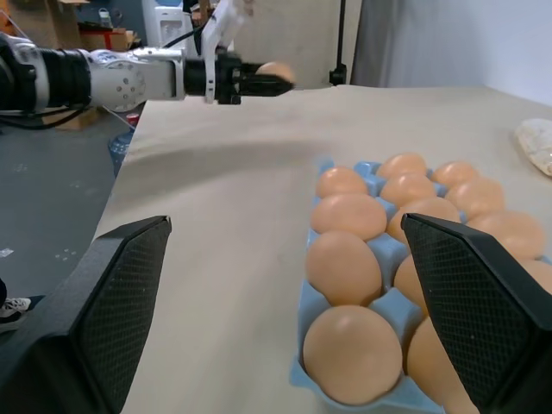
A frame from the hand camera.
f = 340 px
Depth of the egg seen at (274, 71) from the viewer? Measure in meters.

0.411 m

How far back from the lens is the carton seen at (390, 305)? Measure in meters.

0.171 m

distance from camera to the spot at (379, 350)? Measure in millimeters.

143 mm

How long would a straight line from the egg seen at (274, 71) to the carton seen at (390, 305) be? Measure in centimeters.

32.5 cm

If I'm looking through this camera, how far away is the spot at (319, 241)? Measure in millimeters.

198 mm

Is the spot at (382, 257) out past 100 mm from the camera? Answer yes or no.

Yes

